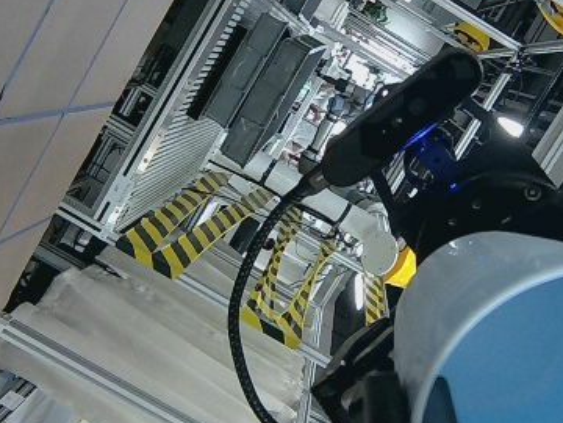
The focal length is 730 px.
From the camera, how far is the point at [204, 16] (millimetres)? 1861 millimetres
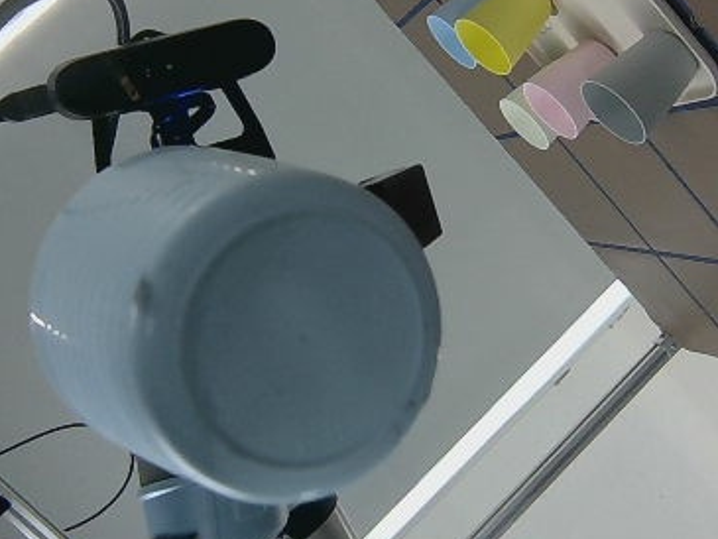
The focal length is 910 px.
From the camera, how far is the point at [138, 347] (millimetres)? 227 millimetres
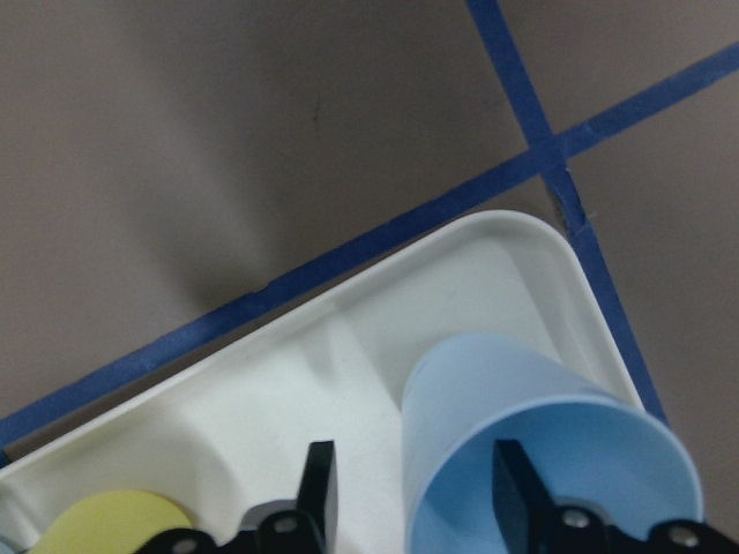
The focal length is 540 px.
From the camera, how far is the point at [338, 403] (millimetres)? 212 millimetres
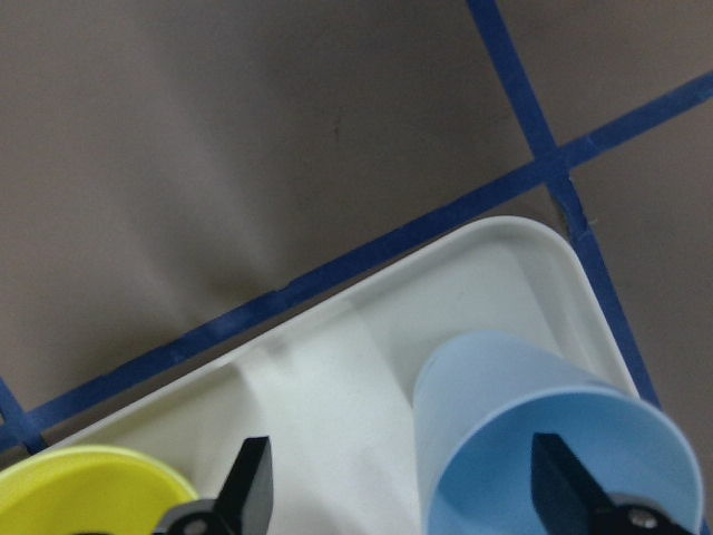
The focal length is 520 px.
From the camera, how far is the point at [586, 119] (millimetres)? 206 millimetres
